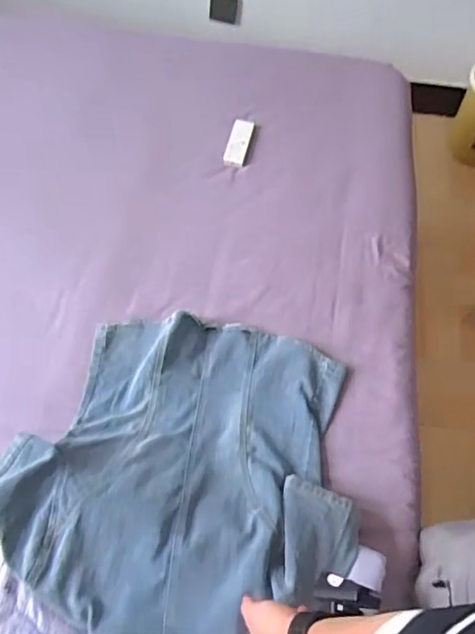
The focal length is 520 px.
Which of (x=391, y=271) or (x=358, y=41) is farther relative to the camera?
(x=358, y=41)

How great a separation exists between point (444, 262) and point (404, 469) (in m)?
1.59

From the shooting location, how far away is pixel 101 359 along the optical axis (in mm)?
944

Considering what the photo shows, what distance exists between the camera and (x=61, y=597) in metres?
0.66

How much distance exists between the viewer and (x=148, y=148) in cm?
114.2

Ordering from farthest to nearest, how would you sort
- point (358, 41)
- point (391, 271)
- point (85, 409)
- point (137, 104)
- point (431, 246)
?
point (431, 246) → point (358, 41) → point (137, 104) → point (391, 271) → point (85, 409)

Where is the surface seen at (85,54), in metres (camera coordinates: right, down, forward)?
(-0.347, -0.598, 1.228)

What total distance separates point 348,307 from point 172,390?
379 mm

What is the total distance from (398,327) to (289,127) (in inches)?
22.58

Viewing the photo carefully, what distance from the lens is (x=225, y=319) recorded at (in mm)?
989

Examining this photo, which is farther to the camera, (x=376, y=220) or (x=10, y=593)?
(x=376, y=220)

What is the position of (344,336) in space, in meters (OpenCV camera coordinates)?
(0.204, 0.038, 0.986)

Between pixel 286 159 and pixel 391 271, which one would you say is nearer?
pixel 391 271

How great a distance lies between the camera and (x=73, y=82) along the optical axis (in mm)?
1172

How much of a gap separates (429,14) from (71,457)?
5.314 ft

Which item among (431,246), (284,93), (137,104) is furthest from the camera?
(431,246)

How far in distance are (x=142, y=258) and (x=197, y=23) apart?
46.03 inches

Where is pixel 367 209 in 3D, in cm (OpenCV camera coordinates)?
(29.1, -23.8, 117.1)

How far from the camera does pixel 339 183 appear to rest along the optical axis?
1.21m

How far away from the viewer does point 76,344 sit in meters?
1.06

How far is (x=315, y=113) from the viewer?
4.234 ft

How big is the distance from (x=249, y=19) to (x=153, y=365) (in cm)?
146.6

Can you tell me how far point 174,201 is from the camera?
1.13 m
